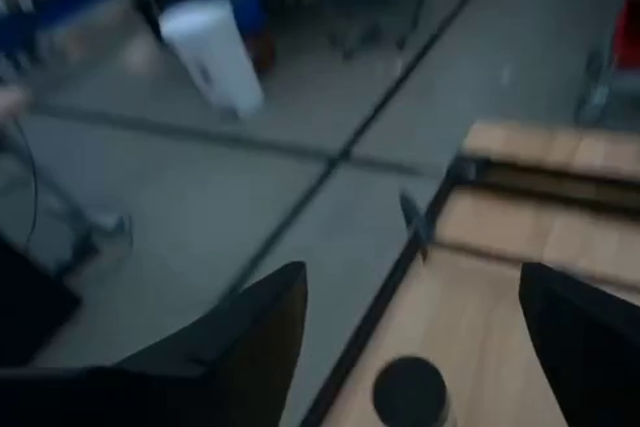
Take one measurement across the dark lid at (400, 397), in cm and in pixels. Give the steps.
Real size ≈ 4.4 cm
Endpoints: (372, 397), (446, 397)
Apparent size = 446 - 372 = 74 px
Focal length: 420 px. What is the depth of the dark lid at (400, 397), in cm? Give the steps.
Depth = focal length · real size / apparent size = 420 · 4.4 / 74 = 25.0 cm
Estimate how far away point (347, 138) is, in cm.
230.9
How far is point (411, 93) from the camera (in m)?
2.496
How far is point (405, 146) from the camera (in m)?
2.139
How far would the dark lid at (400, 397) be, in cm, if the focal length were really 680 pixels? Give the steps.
Depth = focal length · real size / apparent size = 680 · 4.4 / 74 = 40.4 cm
